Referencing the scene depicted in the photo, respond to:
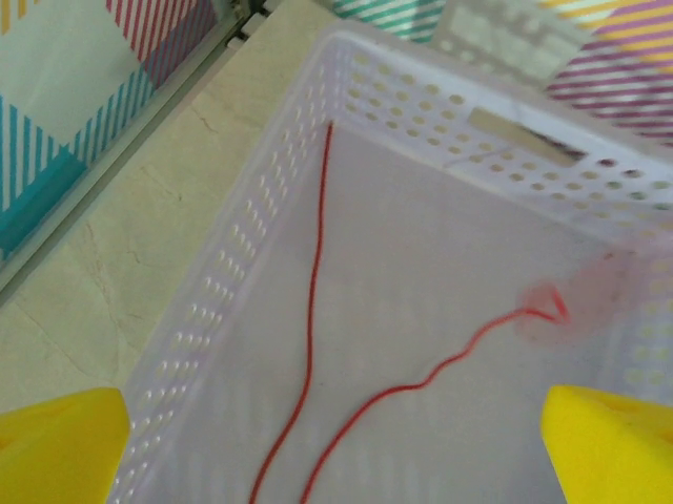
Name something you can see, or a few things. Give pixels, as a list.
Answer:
- loose red wire (311, 315)

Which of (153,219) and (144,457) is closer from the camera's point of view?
(144,457)

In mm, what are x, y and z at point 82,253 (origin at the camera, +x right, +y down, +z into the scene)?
(-164, 0, 271)

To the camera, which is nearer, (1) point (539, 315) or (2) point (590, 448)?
(2) point (590, 448)

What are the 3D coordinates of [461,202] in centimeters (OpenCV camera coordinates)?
(9.0, -3.5, 28.4)

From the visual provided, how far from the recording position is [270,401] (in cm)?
25.0

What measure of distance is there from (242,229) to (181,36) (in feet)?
0.729

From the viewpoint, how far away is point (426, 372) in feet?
0.844

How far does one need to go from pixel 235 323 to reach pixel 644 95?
11.21 inches

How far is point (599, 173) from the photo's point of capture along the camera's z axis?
0.232 metres

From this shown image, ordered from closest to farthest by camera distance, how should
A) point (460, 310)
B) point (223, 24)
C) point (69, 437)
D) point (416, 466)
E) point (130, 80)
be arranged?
1. point (69, 437)
2. point (416, 466)
3. point (460, 310)
4. point (130, 80)
5. point (223, 24)

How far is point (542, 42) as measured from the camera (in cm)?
25.5

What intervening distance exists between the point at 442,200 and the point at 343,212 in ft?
0.226

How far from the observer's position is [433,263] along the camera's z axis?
10.77 inches

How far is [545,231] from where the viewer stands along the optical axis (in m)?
0.281

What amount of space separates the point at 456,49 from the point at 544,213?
0.434ft

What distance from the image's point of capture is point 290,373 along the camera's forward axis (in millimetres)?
254

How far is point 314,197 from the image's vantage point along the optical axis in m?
0.280
